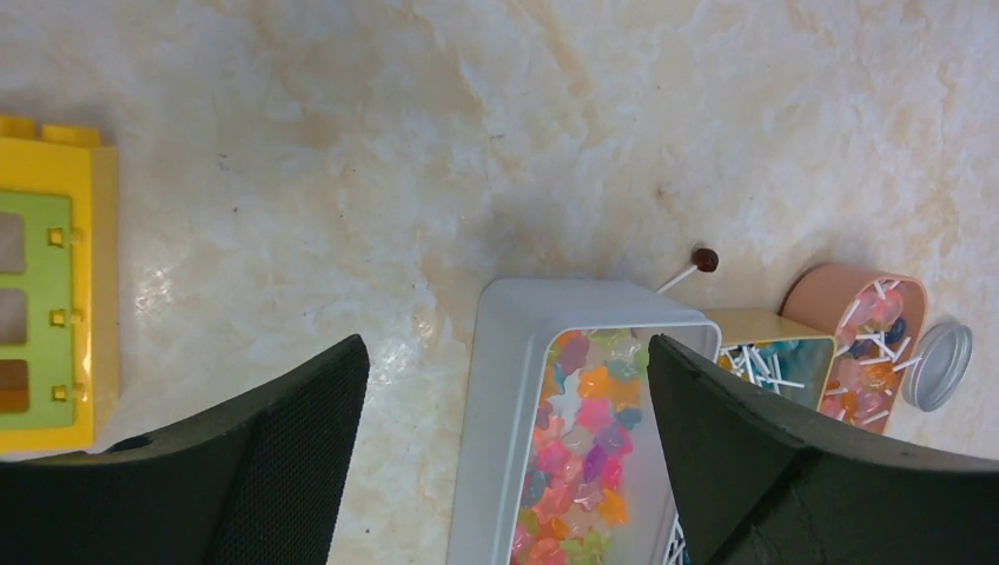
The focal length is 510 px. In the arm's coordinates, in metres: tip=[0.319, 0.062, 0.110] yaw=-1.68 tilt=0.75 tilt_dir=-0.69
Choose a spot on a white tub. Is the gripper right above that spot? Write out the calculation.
White tub: pixel (531, 311)
Going straight down, the gripper lands at: (413, 276)
Error right in the picture ~ 0.035 m
Error up in the picture ~ -0.008 m
Picture right, in the arm's axes = (cos(yaw), sin(yaw)) = (cos(-1.68), sin(-1.68)) = (-0.109, -0.994)
Picture up, in the arm's axes = (-sin(yaw), cos(yaw)) = (0.994, -0.109)
Move = error right * picture right + error up * picture up = 0.035 * (-0.109, -0.994) + (-0.008) * (0.994, -0.109) = (-0.012, -0.034) m
Goal = tip + move = (0.319, 0.062) + (-0.012, -0.034) = (0.307, 0.028) m
Length of the move = sqrt((-0.012)**2 + (-0.034)**2) = 0.036 m
Lined up (within 0.02 m)? 0.036 >= 0.02, so no
